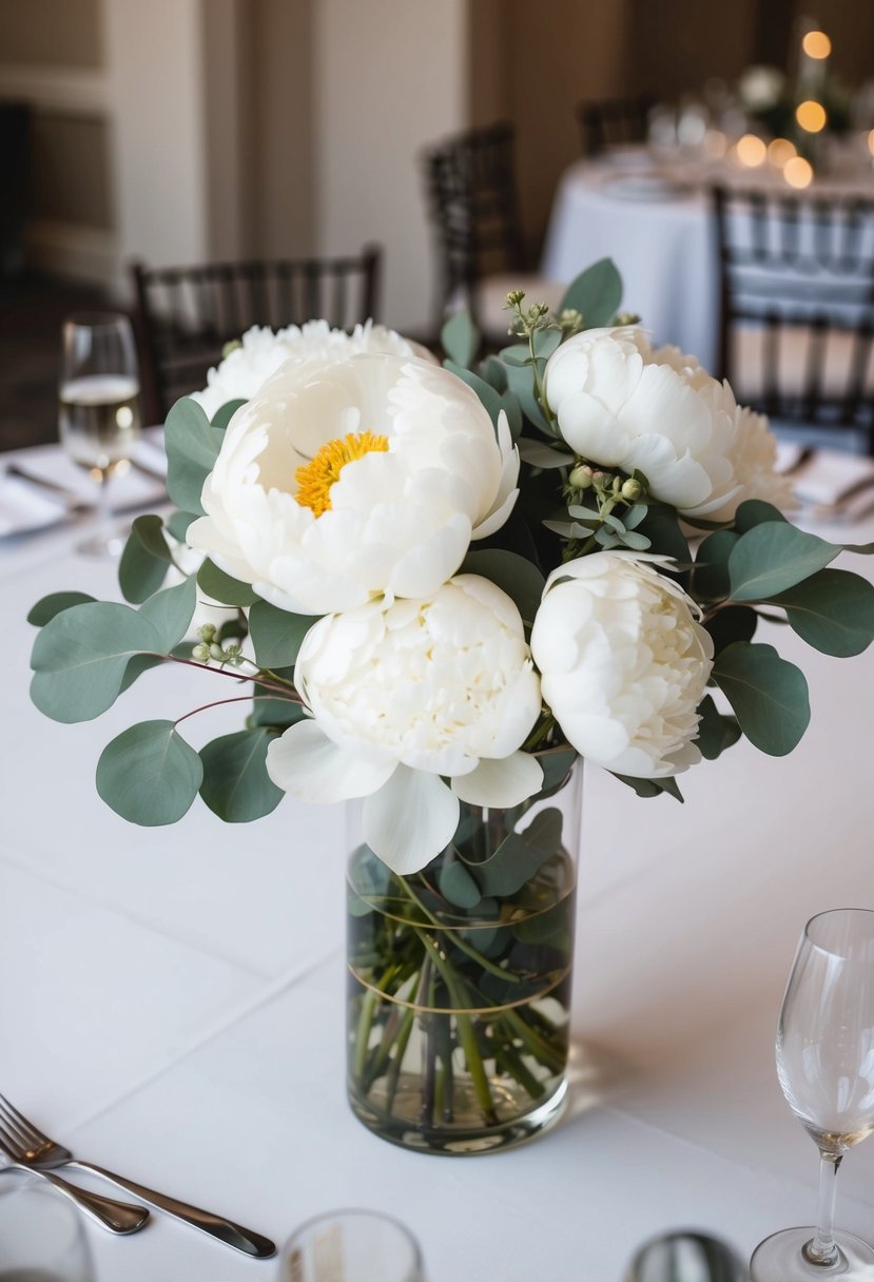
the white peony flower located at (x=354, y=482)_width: 0.147 m.
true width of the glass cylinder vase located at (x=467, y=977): 0.117 m.
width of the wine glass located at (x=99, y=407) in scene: 0.072 m.
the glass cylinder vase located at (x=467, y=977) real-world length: 0.214 m.
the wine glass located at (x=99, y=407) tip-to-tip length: 0.217 m.
